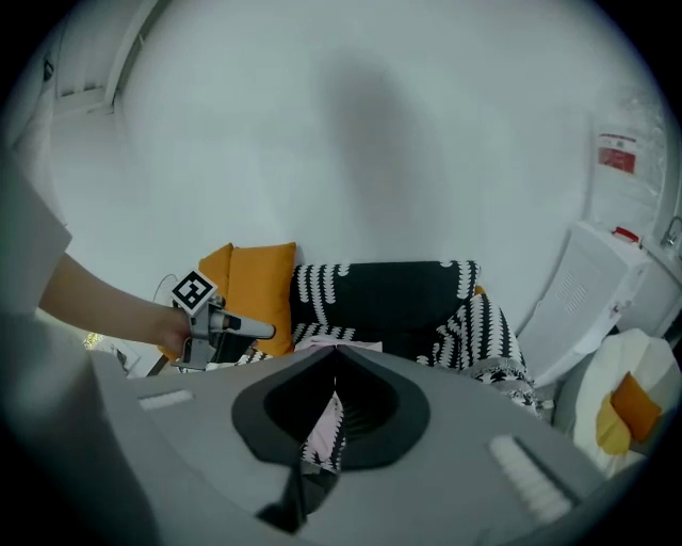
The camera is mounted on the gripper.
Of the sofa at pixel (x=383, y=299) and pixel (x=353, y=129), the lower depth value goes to pixel (x=353, y=129).
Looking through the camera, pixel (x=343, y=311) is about 71.4cm away.
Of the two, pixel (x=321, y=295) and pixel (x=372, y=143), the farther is pixel (x=321, y=295).
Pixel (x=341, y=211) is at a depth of 56.9cm.
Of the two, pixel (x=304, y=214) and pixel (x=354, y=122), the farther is pixel (x=304, y=214).
